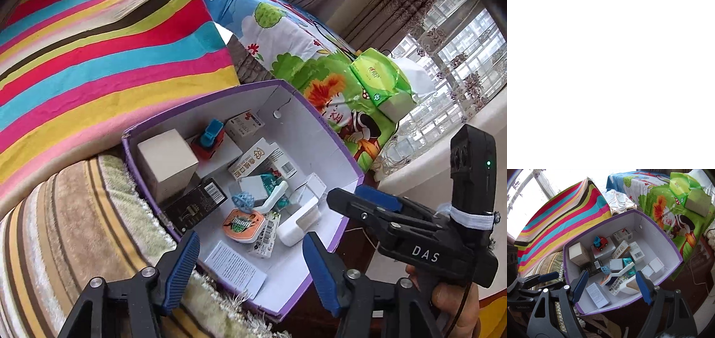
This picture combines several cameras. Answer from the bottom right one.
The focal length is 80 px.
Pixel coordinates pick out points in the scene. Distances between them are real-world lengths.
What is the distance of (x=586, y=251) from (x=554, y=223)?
1.133 ft

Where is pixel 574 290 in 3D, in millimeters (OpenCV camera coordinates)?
(-40, 42, 68)

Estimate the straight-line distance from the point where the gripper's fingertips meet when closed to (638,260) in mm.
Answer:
149

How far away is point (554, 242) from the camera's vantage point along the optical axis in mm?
297

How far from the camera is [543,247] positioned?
31.0 centimetres

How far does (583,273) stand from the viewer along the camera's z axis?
9.9cm

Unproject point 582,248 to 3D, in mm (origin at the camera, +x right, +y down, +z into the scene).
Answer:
(-103, -6, 268)

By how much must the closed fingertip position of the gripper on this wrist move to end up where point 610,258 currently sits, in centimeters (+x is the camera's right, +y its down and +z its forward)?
(-0.9, -0.3, 18.0)

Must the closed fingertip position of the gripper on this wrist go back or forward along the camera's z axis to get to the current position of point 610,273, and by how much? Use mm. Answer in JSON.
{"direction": "forward", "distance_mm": 117}

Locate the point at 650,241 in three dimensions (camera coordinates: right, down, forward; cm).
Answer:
(14.6, -3.4, 28.0)

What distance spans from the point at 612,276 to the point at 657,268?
0.15 meters

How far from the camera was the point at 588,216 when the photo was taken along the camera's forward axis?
1.047 feet

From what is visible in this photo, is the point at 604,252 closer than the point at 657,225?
No

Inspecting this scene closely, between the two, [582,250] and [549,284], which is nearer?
[549,284]

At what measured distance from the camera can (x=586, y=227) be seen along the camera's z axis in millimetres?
283

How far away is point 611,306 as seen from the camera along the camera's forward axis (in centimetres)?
17.2

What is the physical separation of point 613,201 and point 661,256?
2.593ft

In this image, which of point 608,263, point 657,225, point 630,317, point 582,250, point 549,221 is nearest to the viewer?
point 657,225

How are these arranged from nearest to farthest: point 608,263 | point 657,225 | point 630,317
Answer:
1. point 657,225
2. point 608,263
3. point 630,317

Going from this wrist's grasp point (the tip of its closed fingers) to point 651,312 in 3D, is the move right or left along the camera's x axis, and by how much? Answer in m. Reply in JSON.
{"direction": "right", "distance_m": 0.030}

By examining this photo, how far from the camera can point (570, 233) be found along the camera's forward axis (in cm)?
29.3

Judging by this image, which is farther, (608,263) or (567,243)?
(608,263)

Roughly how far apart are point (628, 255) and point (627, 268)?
62mm

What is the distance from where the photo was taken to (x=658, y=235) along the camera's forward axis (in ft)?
0.72

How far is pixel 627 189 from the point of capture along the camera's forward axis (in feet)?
1.11

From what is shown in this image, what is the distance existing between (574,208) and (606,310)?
0.54m

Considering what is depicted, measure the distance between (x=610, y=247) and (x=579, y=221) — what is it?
186mm
